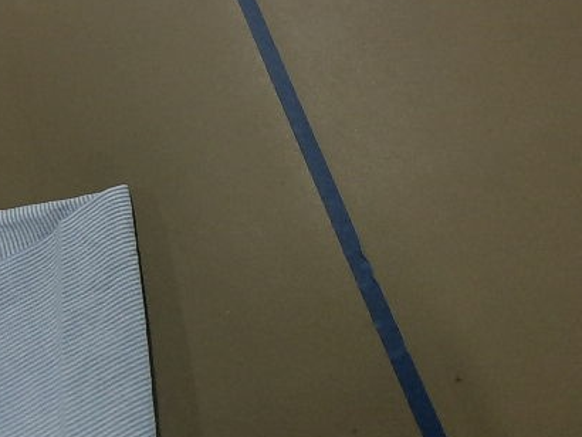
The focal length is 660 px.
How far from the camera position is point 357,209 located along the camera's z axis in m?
0.350

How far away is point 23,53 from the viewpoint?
16.02 inches

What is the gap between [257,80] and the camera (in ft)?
1.251

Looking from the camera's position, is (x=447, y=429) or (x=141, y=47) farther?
(x=141, y=47)

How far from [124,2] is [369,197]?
0.664 feet

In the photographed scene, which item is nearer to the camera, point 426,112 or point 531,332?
point 531,332

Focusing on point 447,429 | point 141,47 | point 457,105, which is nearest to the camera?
point 447,429

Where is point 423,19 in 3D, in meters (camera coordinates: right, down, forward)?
(0.074, -0.113, 0.381)

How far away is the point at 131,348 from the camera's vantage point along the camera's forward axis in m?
0.329

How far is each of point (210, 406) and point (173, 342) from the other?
0.125 feet

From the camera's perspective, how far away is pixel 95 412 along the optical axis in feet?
1.058

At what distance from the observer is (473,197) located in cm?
34.5

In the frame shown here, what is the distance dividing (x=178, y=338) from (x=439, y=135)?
0.573 feet

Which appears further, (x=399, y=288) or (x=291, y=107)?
(x=291, y=107)

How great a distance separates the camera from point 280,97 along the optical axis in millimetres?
376

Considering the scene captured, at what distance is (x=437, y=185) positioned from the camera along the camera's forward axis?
34.9cm

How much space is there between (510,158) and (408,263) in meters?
0.076

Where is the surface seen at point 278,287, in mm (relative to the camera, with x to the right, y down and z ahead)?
(-6, 36, 341)

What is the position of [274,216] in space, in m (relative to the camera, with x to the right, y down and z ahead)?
(-0.009, -0.001, 0.353)

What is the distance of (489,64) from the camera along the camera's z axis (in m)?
0.367

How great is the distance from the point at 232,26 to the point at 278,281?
0.160 m

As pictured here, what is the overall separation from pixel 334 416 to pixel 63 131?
22.7 cm

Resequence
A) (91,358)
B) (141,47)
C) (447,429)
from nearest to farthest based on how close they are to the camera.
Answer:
(447,429)
(91,358)
(141,47)
